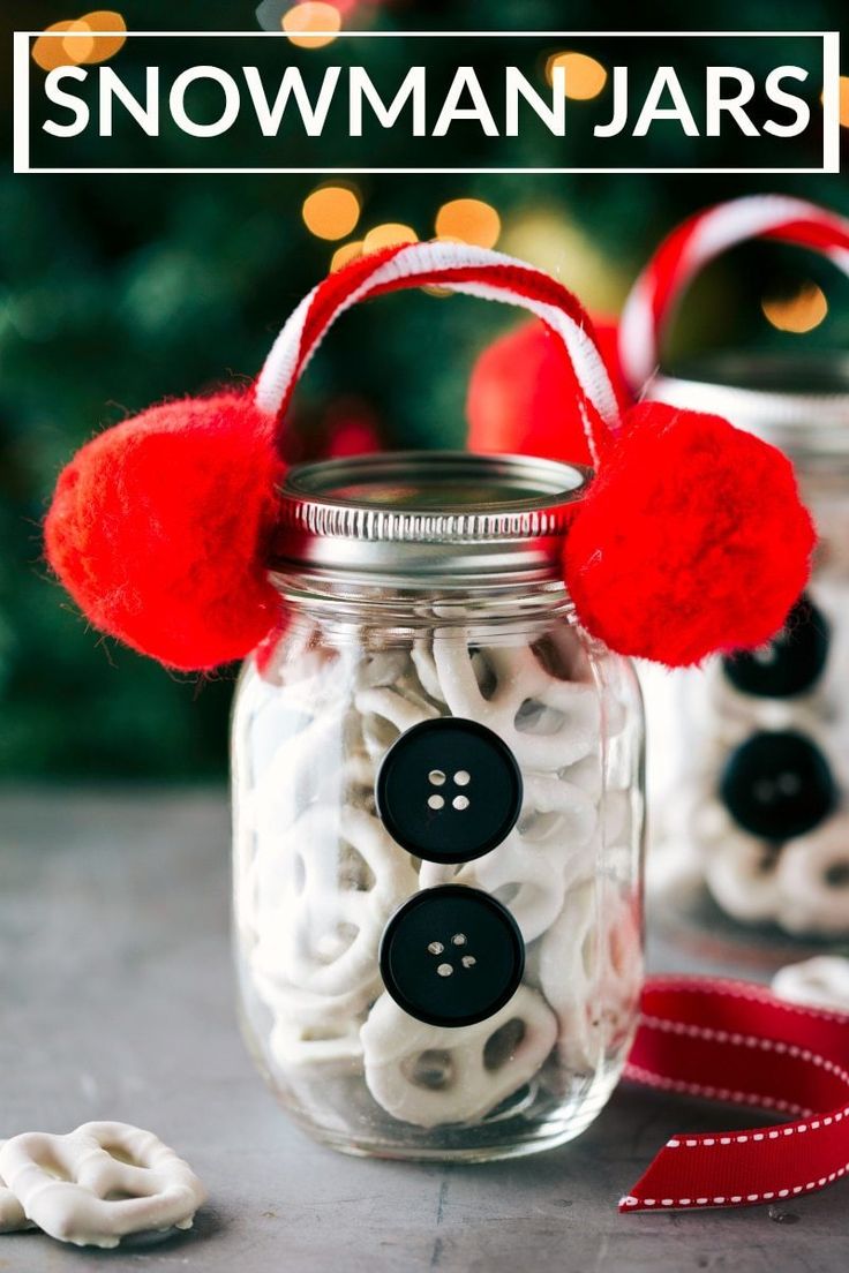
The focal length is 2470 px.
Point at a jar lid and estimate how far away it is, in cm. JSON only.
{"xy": [429, 514], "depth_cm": 50.3}
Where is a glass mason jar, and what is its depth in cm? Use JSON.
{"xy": [437, 815], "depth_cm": 50.5}
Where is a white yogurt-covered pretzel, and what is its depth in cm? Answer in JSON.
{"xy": [330, 901], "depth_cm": 51.8}
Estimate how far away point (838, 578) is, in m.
0.63
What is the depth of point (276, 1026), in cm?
53.6
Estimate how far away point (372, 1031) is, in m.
0.51
